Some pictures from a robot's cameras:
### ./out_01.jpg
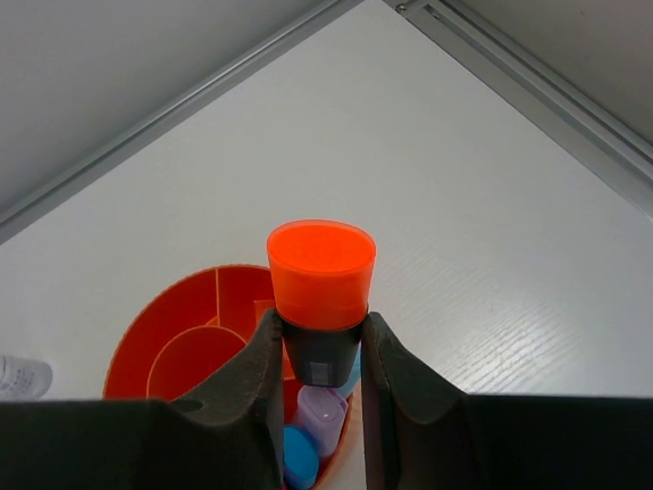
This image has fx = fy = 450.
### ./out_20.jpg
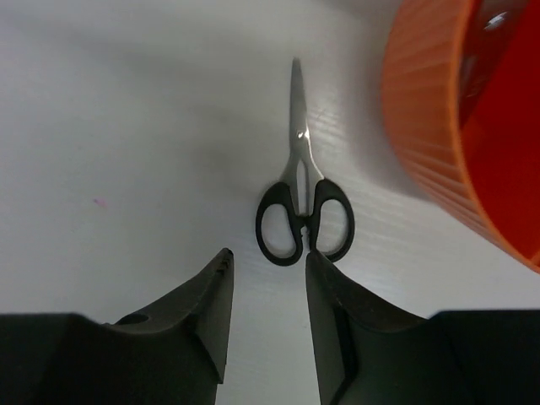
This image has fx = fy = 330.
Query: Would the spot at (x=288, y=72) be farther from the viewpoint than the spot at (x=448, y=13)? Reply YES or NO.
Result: YES
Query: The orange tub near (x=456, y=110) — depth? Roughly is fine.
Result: About 10 centimeters
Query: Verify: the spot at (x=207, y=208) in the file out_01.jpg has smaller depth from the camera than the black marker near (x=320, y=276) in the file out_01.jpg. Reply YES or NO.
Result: NO
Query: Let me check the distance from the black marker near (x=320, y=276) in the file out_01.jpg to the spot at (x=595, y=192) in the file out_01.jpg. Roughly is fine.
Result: About 32 centimeters
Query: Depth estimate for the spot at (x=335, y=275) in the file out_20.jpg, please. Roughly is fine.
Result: About 11 centimeters
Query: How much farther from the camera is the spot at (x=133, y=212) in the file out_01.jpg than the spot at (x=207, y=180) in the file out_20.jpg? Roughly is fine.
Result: 23 centimeters
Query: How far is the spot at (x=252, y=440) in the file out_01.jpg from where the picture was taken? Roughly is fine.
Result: About 7 centimeters
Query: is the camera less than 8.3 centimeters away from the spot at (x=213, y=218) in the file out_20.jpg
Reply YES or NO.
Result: NO
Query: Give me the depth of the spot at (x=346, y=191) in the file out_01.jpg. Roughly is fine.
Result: About 39 centimeters
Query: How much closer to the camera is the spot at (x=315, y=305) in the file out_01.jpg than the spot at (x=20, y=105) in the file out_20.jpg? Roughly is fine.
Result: 7 centimeters
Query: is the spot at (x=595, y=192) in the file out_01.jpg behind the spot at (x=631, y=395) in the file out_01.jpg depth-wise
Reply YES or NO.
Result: YES
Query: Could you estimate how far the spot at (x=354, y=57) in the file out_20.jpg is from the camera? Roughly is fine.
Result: About 18 centimeters
